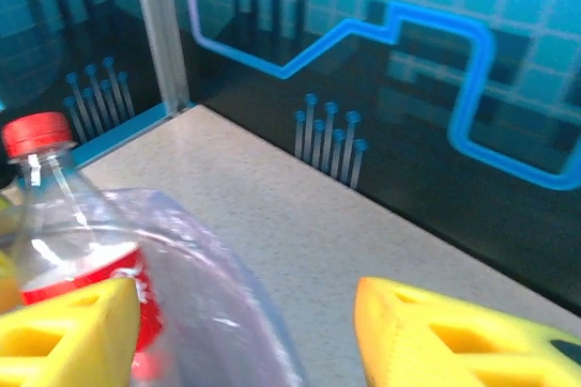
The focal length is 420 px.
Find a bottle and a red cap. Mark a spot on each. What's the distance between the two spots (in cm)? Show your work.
Bottle: pixel (75, 241), depth ≈ 20.2 cm
Red cap: pixel (28, 134), depth ≈ 20.5 cm
Difference across the image ≈ 5.7 cm
Depth difference = 20.5 − 20.2 = 0.3 cm
Straight-line distance = √(difference across the image² + depth difference²) = √(5.7² + 0.3²) = 5.7 cm
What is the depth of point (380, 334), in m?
0.08
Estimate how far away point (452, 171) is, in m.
0.51
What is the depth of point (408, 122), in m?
0.52
